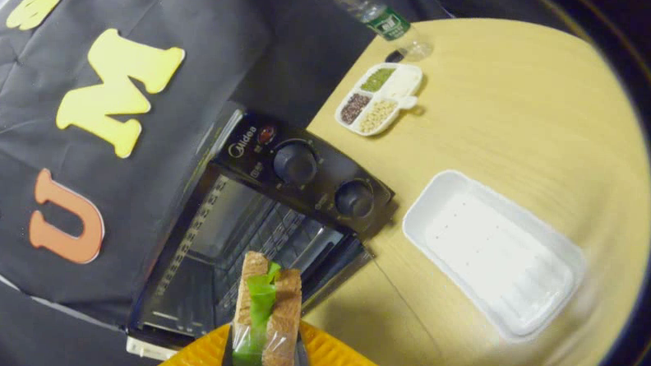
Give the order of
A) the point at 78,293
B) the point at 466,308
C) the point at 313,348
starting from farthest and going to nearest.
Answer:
the point at 78,293, the point at 466,308, the point at 313,348

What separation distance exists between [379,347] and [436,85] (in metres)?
0.377

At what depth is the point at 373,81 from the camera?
448 mm

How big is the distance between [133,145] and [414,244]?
68.1 centimetres

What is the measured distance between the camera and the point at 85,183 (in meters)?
0.531

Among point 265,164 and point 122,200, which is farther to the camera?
point 122,200

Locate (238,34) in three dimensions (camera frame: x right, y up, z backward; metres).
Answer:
(-0.178, 0.431, -0.546)

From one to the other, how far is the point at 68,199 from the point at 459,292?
930mm

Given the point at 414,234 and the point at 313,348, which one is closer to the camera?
the point at 313,348

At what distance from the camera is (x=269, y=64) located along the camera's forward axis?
1.968 ft

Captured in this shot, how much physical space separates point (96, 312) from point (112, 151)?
0.792 m

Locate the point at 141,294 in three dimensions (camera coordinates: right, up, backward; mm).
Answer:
(-201, -140, -222)

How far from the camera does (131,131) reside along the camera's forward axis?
1.784 ft

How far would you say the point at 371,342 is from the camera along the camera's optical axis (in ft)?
0.715

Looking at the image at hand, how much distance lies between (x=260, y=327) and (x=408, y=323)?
16.3 cm

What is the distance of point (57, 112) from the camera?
1.407ft

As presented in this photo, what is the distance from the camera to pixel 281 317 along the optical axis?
11.0 cm

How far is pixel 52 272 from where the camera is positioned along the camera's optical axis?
0.536m

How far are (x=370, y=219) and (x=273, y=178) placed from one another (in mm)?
120

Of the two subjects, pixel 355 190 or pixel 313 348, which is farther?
pixel 355 190

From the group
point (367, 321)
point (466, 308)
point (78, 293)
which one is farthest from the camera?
point (78, 293)

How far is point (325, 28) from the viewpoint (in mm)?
606

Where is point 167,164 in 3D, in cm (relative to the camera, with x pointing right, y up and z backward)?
(-40.4, 6.8, -60.7)
